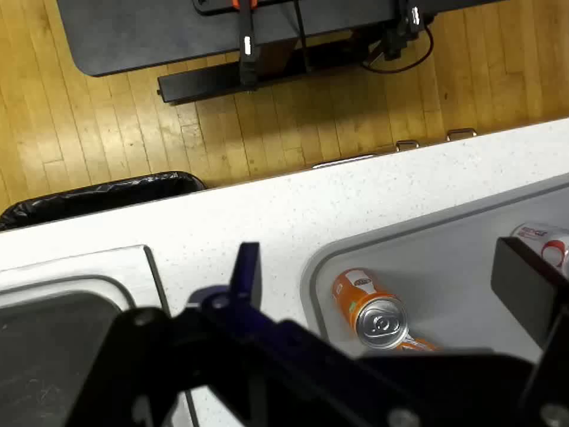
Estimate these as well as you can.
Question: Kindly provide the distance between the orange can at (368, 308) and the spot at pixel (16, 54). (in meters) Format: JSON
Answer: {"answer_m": 1.29}

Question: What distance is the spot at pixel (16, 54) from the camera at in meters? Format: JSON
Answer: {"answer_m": 1.24}

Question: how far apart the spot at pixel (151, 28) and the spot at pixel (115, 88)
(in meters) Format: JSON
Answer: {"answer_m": 0.86}

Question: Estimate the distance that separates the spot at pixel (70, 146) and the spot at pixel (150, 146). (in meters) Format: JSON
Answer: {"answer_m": 0.23}

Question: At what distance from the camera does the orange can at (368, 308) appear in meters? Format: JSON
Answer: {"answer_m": 0.41}

